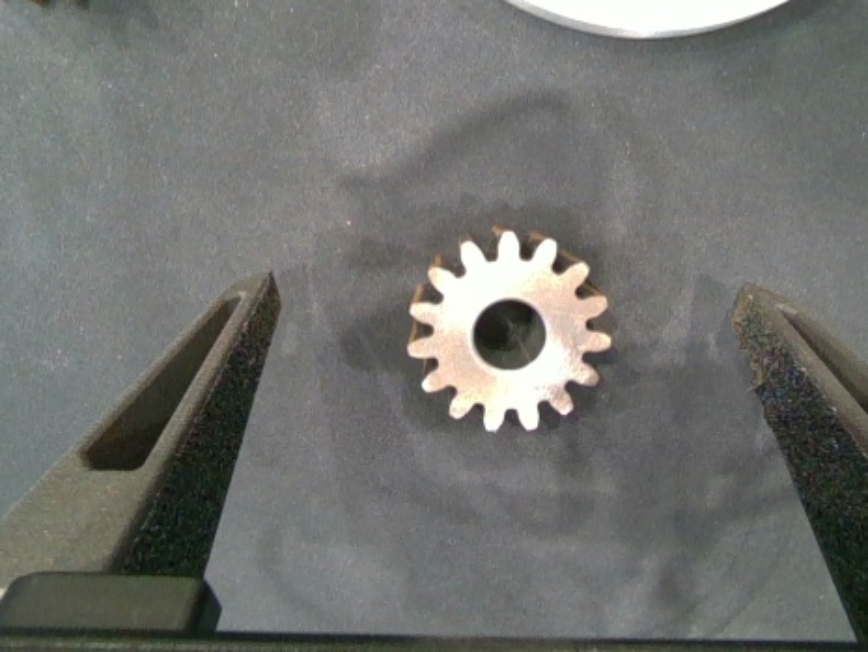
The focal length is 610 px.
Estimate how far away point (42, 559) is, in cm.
6.5
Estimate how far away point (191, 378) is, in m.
0.095
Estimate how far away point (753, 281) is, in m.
0.148
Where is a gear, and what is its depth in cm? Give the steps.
Location: (503, 340)
Endpoints: (413, 330), (598, 330)
Size in pixels = 598 − 413 = 185 px
Actual size ≈ 4.1 cm
Depth = focal length × actual size / size in pixels = 610 × 4.1 / 185 = 13.5 cm
